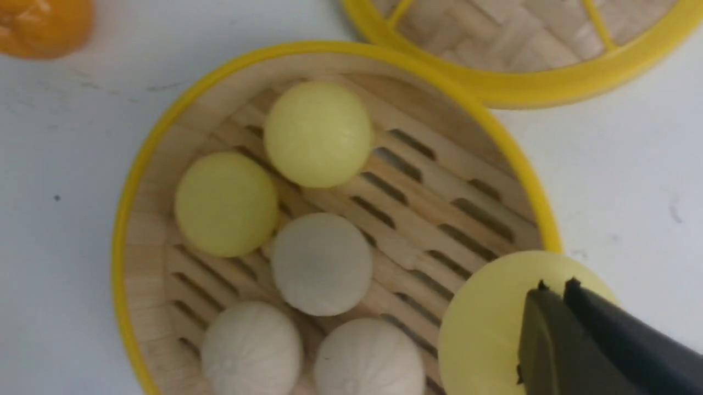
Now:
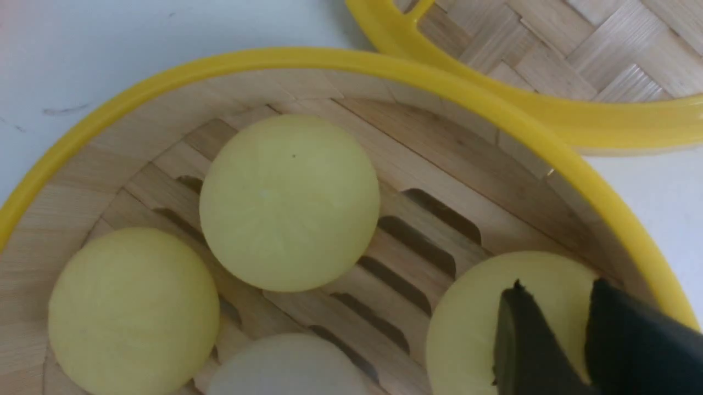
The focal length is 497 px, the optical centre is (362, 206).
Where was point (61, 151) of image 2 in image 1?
[184, 106]
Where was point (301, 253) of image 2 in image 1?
[326, 161]
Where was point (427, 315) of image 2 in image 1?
[405, 205]
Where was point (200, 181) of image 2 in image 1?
[259, 128]
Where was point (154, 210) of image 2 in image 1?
[232, 147]
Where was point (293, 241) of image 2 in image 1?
[321, 154]
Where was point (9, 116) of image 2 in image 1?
[120, 92]
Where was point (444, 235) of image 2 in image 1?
[411, 156]
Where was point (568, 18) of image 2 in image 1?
[487, 21]
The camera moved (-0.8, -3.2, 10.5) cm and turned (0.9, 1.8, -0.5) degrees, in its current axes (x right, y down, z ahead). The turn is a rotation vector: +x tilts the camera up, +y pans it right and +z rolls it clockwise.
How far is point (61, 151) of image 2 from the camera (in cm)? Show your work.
In image 1: (184, 106)
Lens distortion: small
With the camera's turn undone = (184, 106) rotated by (-0.9, -1.8, 0.5) degrees = (168, 111)
Parallax in x = 168 - 61 = 107 px
Pixels from centre = 168 - 362 = -194 px
Depth = (focal length * move right - pixels from centre * move ahead) / parallax = (497 * (-0.8) - (-194) * 10.5) / 107 = (-397.6 - (-2037)) / 107 = 1639.4 / 107 = 15.3 cm
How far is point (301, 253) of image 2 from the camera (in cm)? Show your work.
In image 1: (326, 161)
Lens distortion: small
With the camera's turn undone = (326, 161) rotated by (-0.9, -1.8, 0.5) degrees = (311, 168)
Parallax in y = 168 - 253 = -85 px
Pixels from centre = 168 - 206 = -38 px
Depth = (focal length * move down - pixels from centre * move ahead) / parallax = (497 * (-3.2) - (-38) * 10.5) / (-85) = (-1590.4 - (-399)) / (-85) = -1191.4 / (-85) = 14.0 cm
